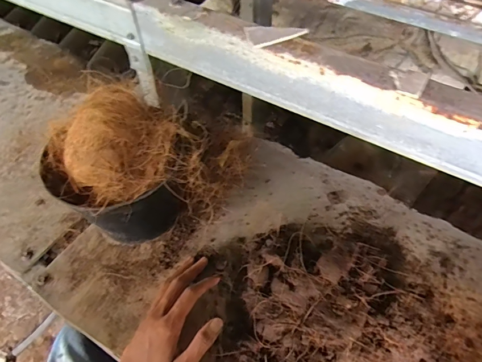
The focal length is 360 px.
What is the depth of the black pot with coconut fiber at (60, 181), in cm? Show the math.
Edge pixels: (68, 118), (173, 225)
Physical size ≈ 19.0 cm
Apparent size = sqrt((173 - 68)^2 + (225 - 118)^2) = 150 px
Depth = focal length * physical size / apparent size = 360 * 19.0 / 150 = 45.6 cm
